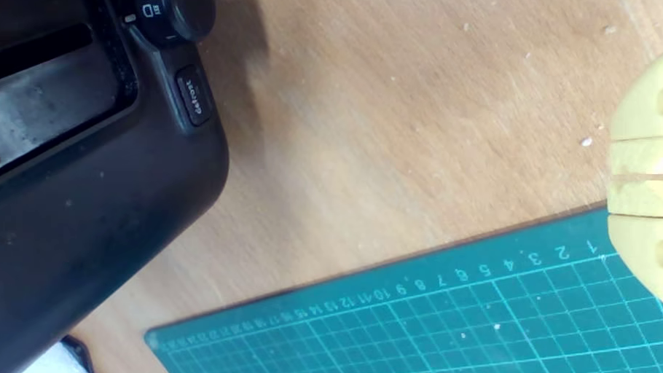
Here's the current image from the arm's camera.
Q1. Which object, the worktop near (406,95) or the toaster near (41,218), has more distance to the camera?
A1. The worktop

Q2. Which object, the black knob near (177,4) or the cutting mat near (479,349), has more distance to the camera?
A2. The cutting mat

Q3. Which object, the point at (65,285) or the point at (138,209), has more distance to the camera?
A3. The point at (138,209)

Q4. Which object, the point at (470,143) or the point at (81,150), has more distance to the camera?
A4. The point at (470,143)

